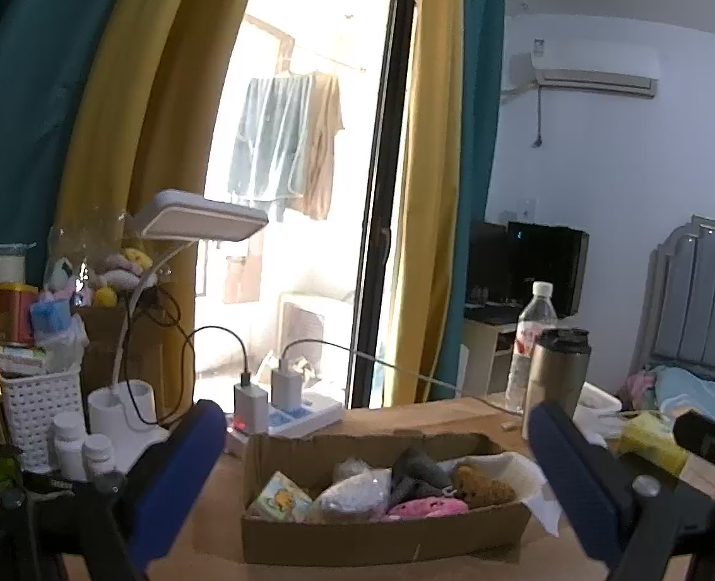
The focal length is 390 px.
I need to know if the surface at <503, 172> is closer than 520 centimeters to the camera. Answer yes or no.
Yes.
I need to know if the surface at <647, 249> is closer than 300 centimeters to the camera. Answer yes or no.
Yes.
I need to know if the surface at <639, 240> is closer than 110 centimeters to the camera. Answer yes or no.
No.
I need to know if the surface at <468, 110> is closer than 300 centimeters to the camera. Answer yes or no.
Yes.
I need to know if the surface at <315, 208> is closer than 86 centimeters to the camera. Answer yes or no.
No.
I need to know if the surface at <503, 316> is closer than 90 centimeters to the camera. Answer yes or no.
No.
